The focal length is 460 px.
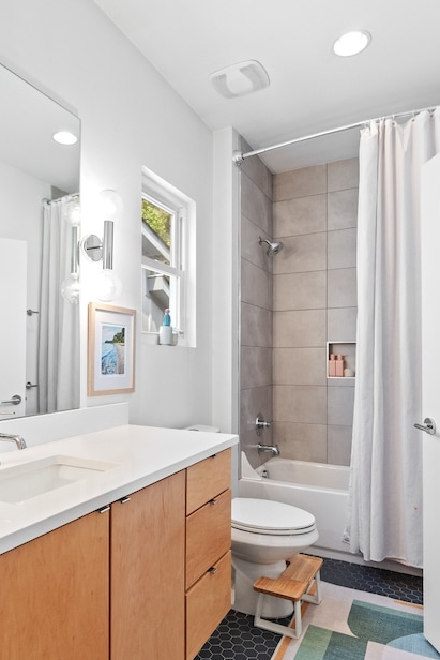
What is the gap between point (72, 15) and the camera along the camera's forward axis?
5.66 feet

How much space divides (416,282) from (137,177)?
1499mm

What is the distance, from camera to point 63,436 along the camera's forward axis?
156cm

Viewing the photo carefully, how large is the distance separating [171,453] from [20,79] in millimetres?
1268

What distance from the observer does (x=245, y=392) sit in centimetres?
292

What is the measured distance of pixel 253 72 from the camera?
236 centimetres

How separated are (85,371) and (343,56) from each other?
6.20 feet

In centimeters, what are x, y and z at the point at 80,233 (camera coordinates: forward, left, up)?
(170, 52, 36)

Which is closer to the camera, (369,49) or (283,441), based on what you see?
(369,49)

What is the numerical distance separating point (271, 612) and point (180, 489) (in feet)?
3.55

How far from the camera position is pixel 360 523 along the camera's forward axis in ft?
7.99

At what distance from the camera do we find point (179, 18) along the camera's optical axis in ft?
6.57

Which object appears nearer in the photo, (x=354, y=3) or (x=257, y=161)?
(x=354, y=3)

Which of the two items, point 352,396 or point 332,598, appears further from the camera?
point 352,396

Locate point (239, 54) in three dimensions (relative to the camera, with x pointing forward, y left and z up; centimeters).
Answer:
(226, -8, 128)

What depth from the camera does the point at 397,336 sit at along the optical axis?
2.52m

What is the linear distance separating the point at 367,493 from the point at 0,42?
2474 millimetres

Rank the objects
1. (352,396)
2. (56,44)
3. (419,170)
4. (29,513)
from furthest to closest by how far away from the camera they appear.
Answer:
1. (352,396)
2. (419,170)
3. (56,44)
4. (29,513)

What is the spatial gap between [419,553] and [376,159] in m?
2.07

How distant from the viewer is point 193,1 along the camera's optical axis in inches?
75.6

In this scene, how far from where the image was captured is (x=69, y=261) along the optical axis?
163cm

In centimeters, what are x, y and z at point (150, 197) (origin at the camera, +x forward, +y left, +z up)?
(236, 36, 66)

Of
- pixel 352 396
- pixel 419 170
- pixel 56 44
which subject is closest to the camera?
pixel 56 44
